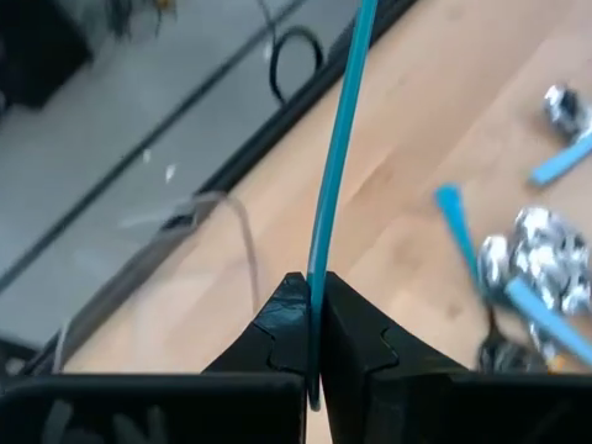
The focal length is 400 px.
Q1. What's the distance to pixel (131, 339) from the camera position (feet)? Number only.
A1. 1.3

Q2. What's the distance to pixel (242, 197) from the camera position (feet)? Number only.
A2. 1.4

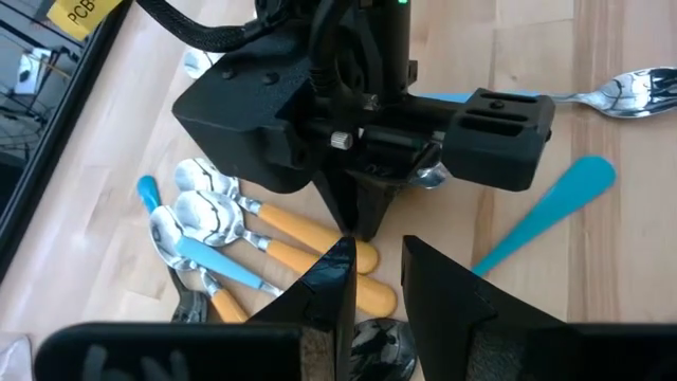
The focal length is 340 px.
Q3. What's the distance to pixel (159, 311) from the camera position (feet)? Number only.
A3. 0.9

Q4. What's the distance to pixel (234, 283) from the camera position (feet)? Number only.
A4. 0.8

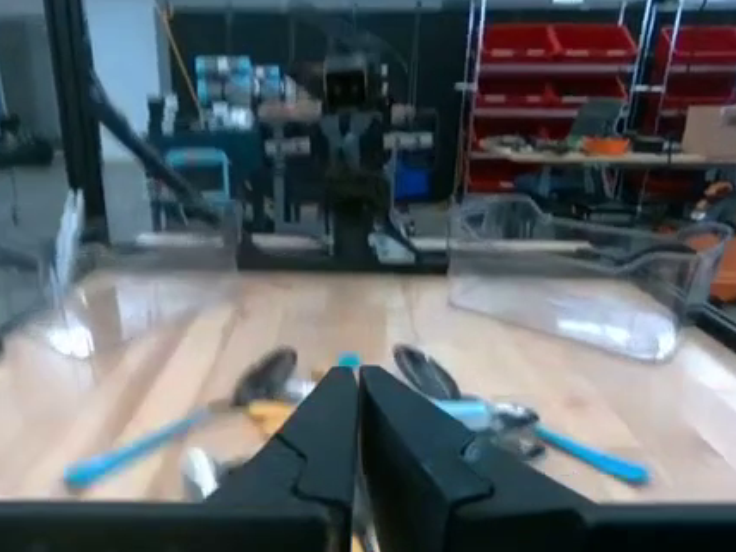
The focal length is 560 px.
Q5. What's the distance to pixel (262, 427) from the camera position (feet)? Number only.
A5. 1.3

Q6. What's the distance to pixel (317, 88) from the camera position (feet)? Number only.
A6. 1.9

